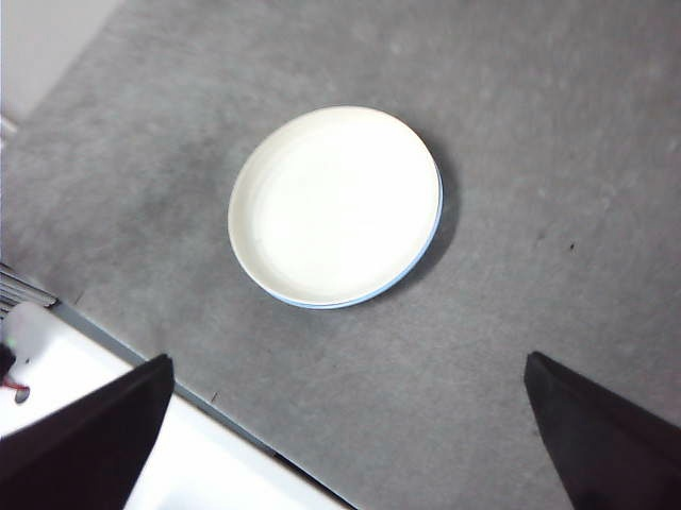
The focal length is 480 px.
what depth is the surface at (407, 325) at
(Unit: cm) 40.1 cm
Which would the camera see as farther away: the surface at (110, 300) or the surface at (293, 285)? the surface at (110, 300)
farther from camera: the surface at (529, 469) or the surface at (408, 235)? the surface at (408, 235)
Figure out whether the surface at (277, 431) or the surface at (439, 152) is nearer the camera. the surface at (277, 431)
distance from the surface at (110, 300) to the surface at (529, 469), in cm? 43.3 cm
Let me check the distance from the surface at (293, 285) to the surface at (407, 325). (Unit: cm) 11.0 cm
